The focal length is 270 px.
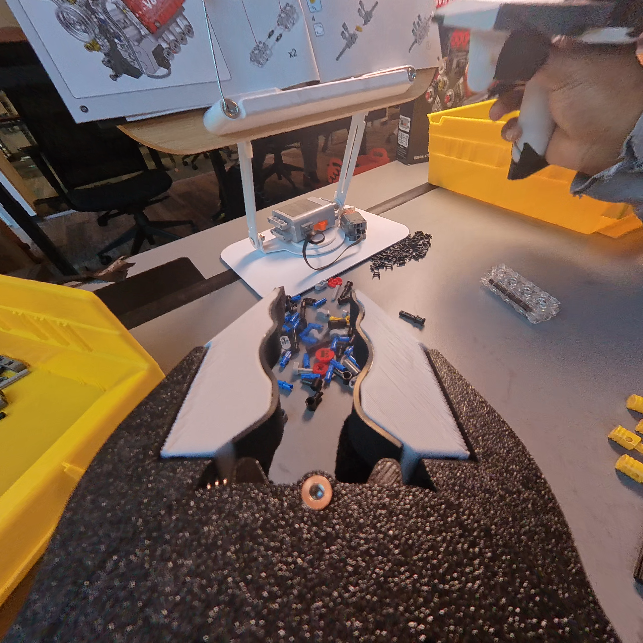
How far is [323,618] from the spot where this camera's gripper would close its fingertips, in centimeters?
12.8

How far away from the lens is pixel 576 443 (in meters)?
0.16

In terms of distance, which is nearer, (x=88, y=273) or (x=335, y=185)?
(x=88, y=273)

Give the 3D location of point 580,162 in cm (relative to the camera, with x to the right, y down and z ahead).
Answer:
(23.4, -14.3, 24.3)

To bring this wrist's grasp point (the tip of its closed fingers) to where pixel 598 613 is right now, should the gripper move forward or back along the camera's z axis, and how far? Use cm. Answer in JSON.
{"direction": "back", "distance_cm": 11.1}

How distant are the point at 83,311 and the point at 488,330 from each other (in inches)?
11.46

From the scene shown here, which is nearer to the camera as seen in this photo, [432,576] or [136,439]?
[432,576]

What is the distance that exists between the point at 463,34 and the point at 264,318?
2.126 ft

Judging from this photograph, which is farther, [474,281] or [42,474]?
[474,281]

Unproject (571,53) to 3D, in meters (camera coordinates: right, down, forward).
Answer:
(0.190, -0.204, 0.205)

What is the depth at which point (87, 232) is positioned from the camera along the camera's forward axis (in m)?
2.27

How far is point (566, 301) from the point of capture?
9.76 inches

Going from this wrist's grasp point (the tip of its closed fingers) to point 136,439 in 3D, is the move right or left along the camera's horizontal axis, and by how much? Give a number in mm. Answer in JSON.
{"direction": "left", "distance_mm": 45}

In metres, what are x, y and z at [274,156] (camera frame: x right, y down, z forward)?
(-0.460, -1.604, 2.618)

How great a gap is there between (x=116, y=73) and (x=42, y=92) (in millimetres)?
2030

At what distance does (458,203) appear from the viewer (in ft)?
1.39

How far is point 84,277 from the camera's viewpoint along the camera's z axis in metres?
0.35

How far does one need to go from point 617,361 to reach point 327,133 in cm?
200.8

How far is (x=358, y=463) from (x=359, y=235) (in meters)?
0.28

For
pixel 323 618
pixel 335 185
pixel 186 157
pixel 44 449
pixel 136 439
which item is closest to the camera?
pixel 323 618

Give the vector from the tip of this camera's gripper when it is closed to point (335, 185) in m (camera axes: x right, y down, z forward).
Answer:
(0.028, -0.262, 0.396)

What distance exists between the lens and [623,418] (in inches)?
6.68

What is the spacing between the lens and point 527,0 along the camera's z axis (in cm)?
19.6

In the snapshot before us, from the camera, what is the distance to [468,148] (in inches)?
15.42

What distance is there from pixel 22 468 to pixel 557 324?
0.42 m

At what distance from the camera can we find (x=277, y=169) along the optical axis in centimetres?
252.7

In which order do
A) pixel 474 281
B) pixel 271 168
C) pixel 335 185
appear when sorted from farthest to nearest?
pixel 271 168 > pixel 335 185 > pixel 474 281
